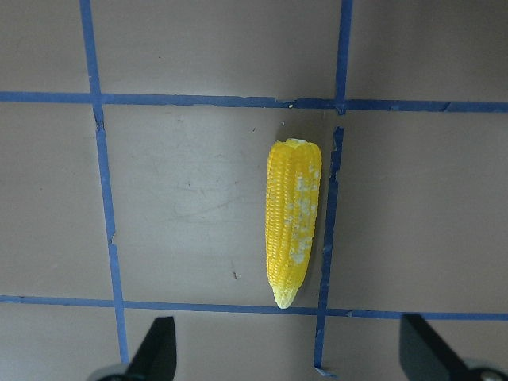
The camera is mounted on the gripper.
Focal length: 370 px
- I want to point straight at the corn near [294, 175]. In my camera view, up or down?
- up
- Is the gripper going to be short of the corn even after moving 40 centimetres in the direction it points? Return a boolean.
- false
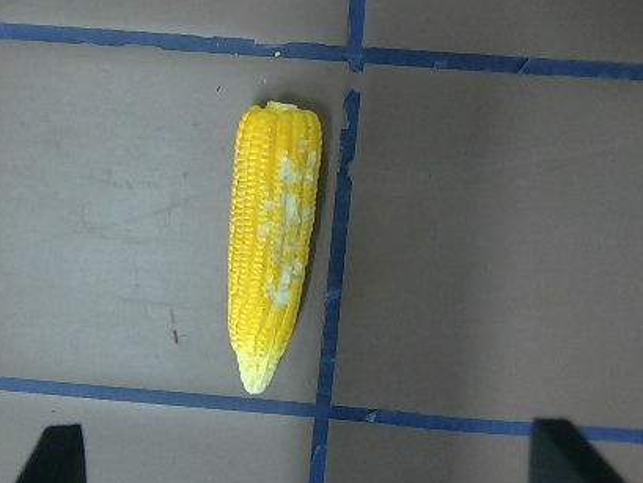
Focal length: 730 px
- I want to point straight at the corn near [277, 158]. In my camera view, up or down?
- up
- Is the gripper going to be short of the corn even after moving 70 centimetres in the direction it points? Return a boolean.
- false
